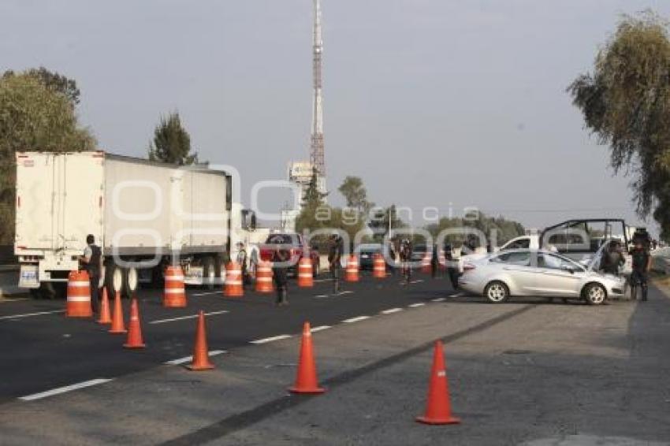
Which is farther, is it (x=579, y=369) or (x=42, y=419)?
(x=579, y=369)

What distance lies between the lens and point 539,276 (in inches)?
1075

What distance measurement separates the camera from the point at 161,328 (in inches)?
758

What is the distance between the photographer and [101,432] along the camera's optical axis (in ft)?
29.7

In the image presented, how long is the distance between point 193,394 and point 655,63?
34945mm

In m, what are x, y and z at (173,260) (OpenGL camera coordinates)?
(-4.83, -1.12, -32.28)

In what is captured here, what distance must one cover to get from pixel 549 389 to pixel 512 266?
16083 mm

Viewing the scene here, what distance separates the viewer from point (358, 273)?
49688mm

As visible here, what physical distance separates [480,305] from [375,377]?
1469 centimetres

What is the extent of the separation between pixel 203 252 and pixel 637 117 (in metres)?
19.6

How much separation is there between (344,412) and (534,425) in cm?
177

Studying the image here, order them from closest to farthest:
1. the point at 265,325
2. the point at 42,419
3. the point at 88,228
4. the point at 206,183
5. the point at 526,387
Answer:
the point at 42,419, the point at 526,387, the point at 265,325, the point at 88,228, the point at 206,183

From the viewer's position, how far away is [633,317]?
75.6 ft

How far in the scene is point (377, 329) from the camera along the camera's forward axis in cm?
1939

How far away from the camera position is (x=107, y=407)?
1037cm

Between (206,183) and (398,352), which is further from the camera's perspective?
(206,183)

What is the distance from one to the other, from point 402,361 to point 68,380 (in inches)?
173

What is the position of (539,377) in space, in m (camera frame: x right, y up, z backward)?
(2.41, -1.81, -12.70)

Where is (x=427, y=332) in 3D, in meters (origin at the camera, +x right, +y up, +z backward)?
(1.62, -1.92, -18.83)

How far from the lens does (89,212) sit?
2739 cm

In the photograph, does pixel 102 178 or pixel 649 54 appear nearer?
pixel 102 178

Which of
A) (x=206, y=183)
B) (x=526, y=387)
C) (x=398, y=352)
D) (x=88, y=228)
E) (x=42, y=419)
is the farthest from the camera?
(x=206, y=183)

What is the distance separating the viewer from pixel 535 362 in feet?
46.4
